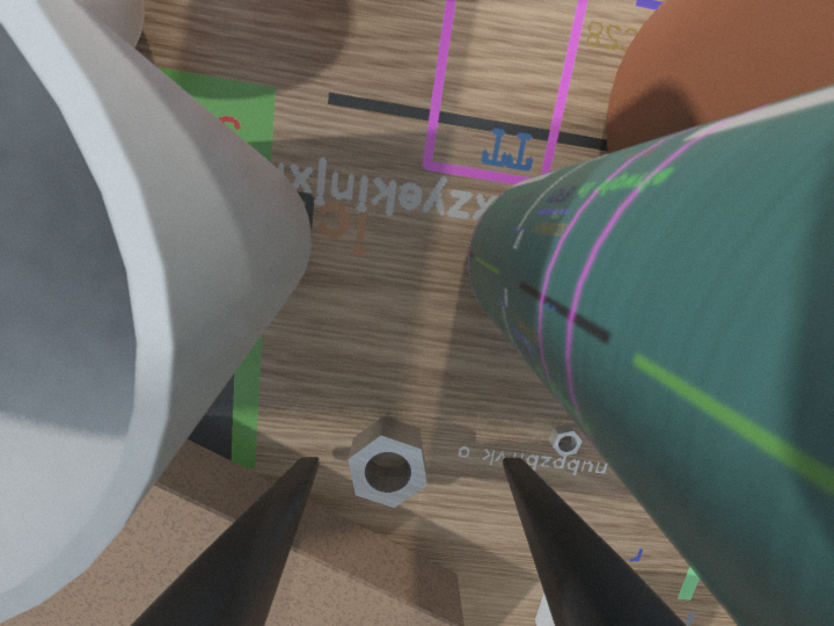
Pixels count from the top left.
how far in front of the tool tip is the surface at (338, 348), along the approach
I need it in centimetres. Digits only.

0.6

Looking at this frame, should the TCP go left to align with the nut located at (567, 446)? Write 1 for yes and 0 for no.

0

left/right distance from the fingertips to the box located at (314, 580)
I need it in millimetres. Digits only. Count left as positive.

+34

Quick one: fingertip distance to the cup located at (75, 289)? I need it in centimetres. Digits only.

11.4

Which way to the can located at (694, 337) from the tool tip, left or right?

right

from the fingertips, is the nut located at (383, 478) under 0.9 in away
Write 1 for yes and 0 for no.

1

